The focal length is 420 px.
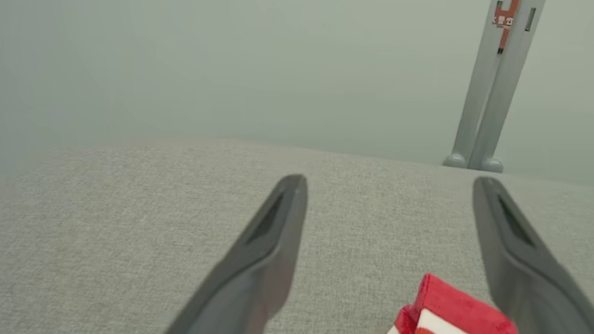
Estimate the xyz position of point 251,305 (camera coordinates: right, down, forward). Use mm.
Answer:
(-8, 24, 76)

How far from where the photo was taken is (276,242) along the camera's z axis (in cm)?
8.5

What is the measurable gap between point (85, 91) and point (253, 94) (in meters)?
0.282

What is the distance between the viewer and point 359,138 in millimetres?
739

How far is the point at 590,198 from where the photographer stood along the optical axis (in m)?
0.372

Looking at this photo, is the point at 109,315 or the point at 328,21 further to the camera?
the point at 328,21

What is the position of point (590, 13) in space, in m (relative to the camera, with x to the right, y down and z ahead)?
(0.445, -0.237, 0.570)

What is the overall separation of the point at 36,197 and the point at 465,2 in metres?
0.575

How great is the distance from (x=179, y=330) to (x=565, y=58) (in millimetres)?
727

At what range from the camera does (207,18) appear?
0.678 metres

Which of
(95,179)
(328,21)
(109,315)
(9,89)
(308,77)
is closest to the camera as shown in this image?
(109,315)

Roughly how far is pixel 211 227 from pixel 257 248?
0.768 feet

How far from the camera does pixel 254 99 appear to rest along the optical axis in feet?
2.404

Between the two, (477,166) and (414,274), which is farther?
(477,166)

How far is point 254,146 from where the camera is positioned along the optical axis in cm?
43.2

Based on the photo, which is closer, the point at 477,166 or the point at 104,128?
the point at 477,166

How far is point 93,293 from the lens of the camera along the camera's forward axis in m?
0.263

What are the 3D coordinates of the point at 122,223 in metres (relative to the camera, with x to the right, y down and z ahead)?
(-0.118, 0.038, 0.318)

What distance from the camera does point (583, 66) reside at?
0.608 meters

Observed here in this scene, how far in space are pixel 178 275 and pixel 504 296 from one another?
0.227 m

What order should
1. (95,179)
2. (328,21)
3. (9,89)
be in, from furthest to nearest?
(9,89), (328,21), (95,179)

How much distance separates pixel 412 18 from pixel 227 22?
0.284m

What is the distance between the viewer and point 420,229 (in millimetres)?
311
